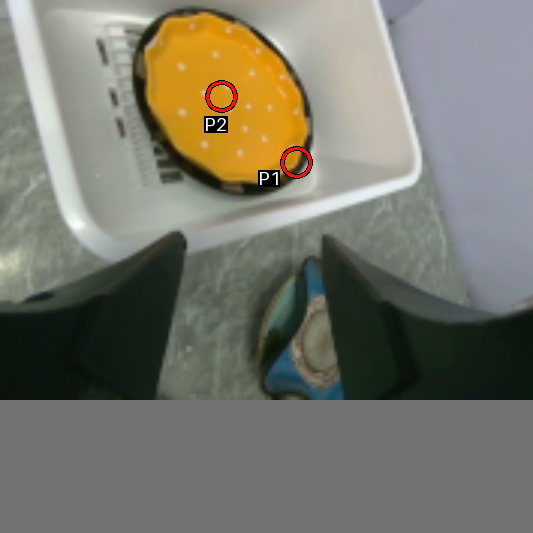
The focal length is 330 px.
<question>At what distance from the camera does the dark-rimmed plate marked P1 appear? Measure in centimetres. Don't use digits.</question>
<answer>thirty-seven centimetres</answer>
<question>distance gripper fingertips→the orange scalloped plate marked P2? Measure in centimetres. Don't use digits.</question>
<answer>twenty-five centimetres</answer>
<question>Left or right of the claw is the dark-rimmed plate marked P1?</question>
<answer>right</answer>
